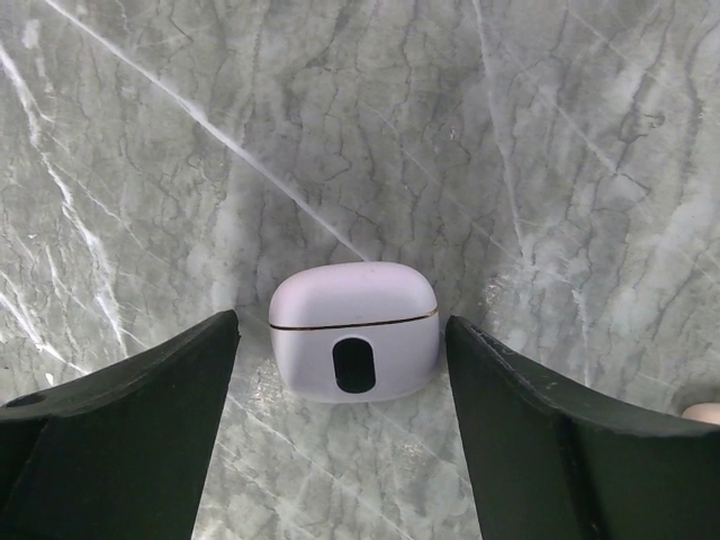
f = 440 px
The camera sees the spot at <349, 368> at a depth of 0.134 m.
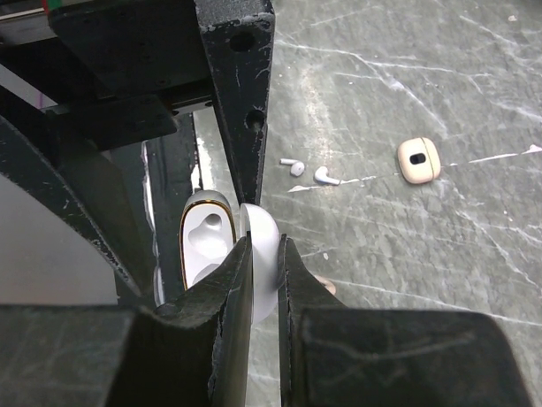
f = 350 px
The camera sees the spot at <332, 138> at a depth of 0.433 m.
